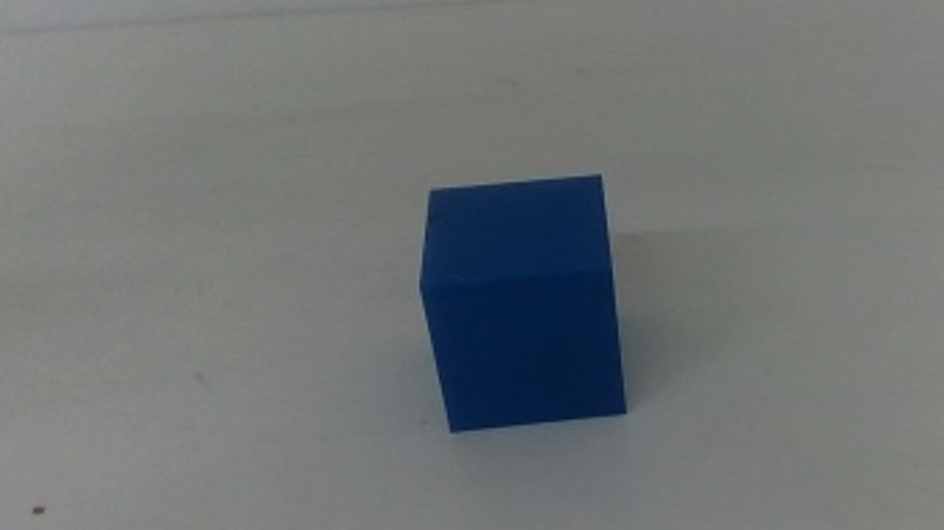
Estimate the blue cube's real width, not how big it looks in the image. In cm, please. Answer in JSON.
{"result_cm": 5.0}
Guess how far the blue cube is from the lens. In cm, please. Answer in JSON.
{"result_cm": 33.0}
